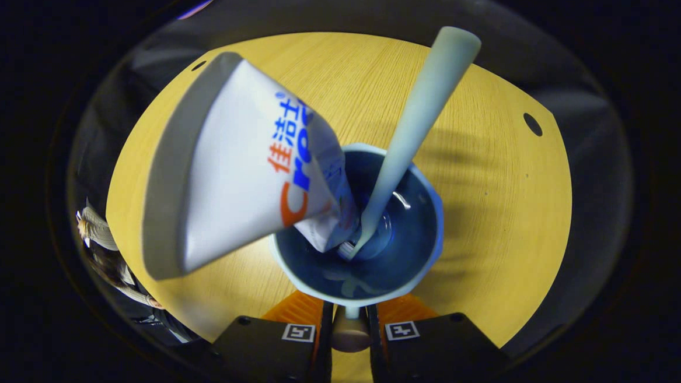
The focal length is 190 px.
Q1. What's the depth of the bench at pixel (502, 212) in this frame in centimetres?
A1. Close to 15.9 cm.

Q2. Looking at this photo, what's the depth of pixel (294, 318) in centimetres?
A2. It's roughly 7.3 cm from the lens.

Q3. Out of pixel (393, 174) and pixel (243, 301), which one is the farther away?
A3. Pixel (243, 301) sits farther back.

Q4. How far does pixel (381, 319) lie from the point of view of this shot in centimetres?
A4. The depth is 7.0 cm.

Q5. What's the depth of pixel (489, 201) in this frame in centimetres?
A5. Around 16.4 cm.

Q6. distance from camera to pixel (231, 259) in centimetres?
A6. It's about 17.3 cm away.

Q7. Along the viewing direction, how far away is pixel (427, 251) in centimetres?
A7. 8.0 cm or so.

